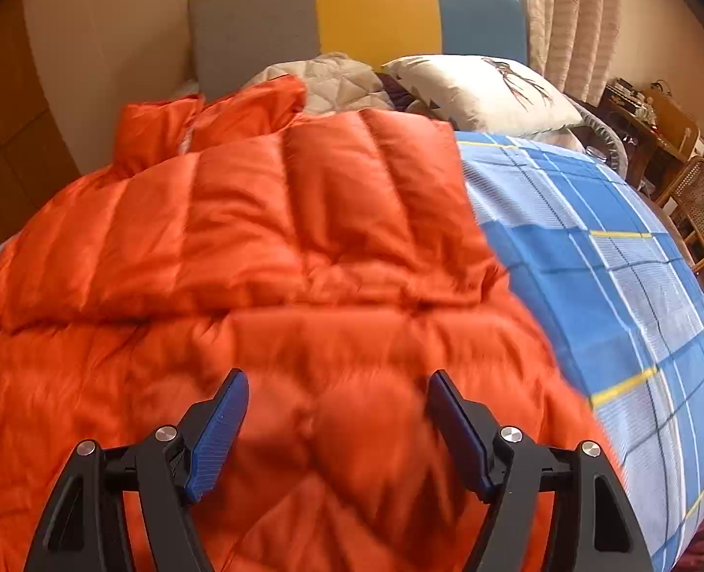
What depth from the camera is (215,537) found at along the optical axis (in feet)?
0.27

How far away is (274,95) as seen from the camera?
267 mm

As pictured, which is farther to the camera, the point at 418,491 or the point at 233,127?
the point at 233,127

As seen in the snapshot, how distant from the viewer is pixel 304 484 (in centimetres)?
10.1

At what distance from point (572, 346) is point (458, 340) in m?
0.10

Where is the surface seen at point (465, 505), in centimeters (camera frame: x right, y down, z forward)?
(4.5, 8.4, 8.9)

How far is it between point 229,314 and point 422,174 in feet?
0.48

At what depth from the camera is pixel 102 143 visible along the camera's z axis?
1003 mm

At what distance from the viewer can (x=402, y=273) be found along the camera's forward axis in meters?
0.16

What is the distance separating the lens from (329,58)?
26.57 inches

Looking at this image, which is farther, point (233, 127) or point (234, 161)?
point (233, 127)

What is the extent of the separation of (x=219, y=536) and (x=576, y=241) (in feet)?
1.13

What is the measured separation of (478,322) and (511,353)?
0.075 feet

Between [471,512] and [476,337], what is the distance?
7.9 cm

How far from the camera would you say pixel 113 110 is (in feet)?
2.95

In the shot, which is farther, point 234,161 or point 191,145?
point 191,145

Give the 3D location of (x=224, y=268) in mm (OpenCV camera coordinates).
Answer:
(-65, -9, 146)

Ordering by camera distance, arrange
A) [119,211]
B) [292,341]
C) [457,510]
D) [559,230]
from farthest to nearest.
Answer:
[559,230]
[119,211]
[292,341]
[457,510]

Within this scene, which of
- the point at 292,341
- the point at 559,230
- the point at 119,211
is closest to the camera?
the point at 292,341

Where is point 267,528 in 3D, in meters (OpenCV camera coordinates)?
(-0.033, 0.097, 0.089)

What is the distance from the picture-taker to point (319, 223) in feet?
0.55

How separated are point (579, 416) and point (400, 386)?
0.293 ft

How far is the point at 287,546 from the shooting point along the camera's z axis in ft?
0.28
